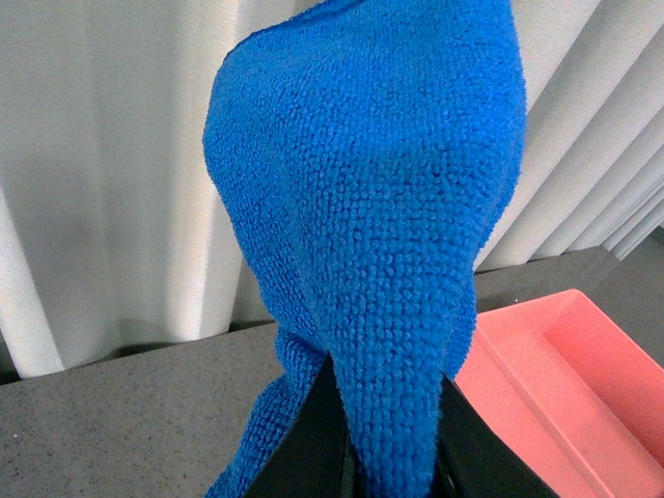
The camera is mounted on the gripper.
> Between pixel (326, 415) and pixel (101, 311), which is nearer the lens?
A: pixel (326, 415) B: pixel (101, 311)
A
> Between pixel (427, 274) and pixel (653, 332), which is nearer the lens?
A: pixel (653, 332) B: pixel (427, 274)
B
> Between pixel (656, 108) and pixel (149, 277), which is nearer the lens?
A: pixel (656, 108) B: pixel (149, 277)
B
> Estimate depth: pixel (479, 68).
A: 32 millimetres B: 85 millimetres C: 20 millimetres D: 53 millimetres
B
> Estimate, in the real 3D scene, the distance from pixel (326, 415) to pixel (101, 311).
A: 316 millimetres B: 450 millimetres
B
